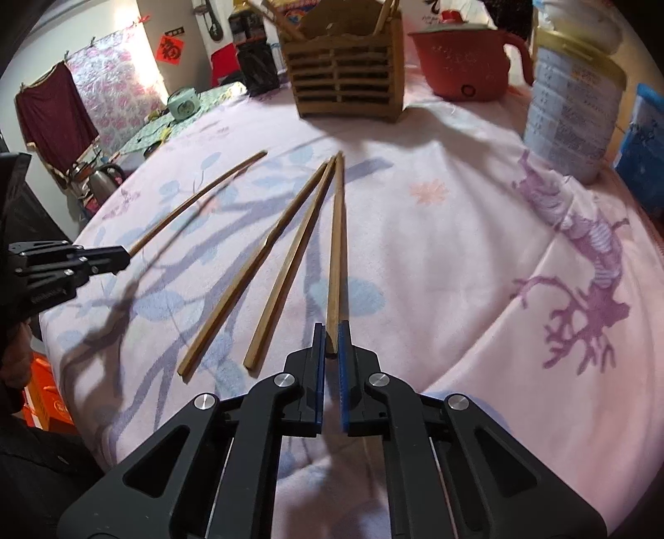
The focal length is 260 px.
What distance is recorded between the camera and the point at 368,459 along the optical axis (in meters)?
0.092

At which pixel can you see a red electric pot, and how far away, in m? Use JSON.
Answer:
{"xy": [464, 64], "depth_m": 0.245}

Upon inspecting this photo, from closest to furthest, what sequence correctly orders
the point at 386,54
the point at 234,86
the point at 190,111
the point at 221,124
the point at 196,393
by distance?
the point at 196,393 → the point at 386,54 → the point at 221,124 → the point at 190,111 → the point at 234,86

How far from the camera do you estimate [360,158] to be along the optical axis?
9.16 inches

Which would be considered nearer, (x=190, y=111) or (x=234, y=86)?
(x=190, y=111)

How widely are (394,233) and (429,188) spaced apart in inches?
2.35

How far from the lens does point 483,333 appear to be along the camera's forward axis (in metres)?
0.120

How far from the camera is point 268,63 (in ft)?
1.348

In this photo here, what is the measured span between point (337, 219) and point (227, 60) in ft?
9.728

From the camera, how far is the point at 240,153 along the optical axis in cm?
28.1

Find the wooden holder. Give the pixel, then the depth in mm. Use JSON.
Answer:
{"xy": [346, 79], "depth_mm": 248}

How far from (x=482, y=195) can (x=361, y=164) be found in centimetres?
11.4

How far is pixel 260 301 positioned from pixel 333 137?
0.693ft

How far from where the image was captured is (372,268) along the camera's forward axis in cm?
15.7

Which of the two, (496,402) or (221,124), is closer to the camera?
(496,402)

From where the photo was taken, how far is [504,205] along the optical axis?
0.174m

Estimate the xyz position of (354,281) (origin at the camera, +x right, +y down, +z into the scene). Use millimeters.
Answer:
(13, 10, 153)

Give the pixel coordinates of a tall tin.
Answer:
(572,116)

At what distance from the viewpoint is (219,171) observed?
0.858ft

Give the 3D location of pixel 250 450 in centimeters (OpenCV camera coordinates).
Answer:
(-2.1, 4.7, 5.0)

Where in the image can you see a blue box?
(640,149)
